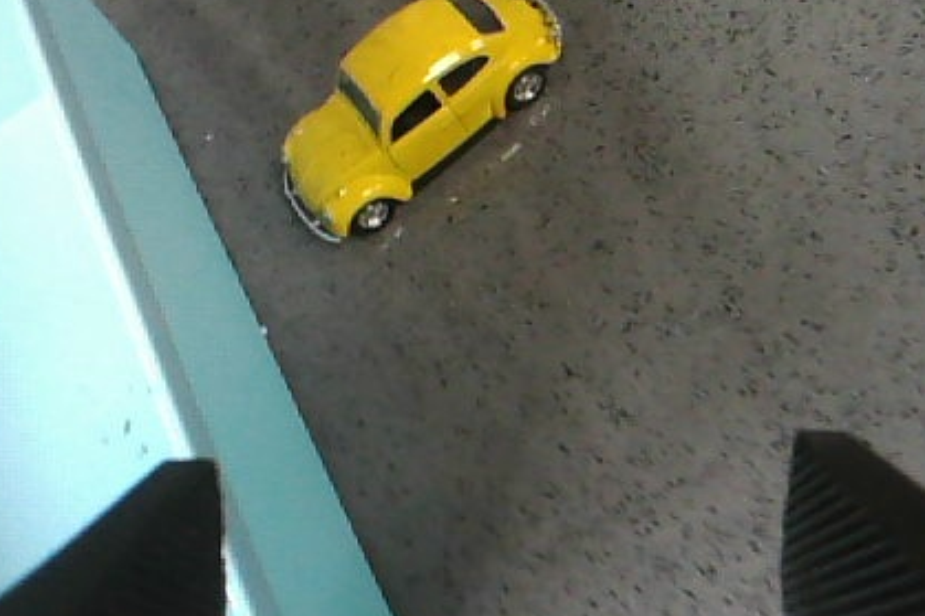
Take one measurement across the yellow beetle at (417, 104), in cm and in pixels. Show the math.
Actual span ~ 5.0 cm
Endpoints: (363, 38), (457, 152)
Apparent span = sqrt((457 - 363)**2 + (152 - 38)**2) = 148 px
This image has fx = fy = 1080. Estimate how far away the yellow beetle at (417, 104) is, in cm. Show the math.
Depth = focal length * actual span / apparent span = 1080 * 5.0 / 148 = 36.5 cm
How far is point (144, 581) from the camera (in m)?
0.093
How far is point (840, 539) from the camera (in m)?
0.100
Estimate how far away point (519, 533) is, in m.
0.316
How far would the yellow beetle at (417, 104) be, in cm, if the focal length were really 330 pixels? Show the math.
Depth = focal length * actual span / apparent span = 330 * 5.0 / 148 = 11.1 cm
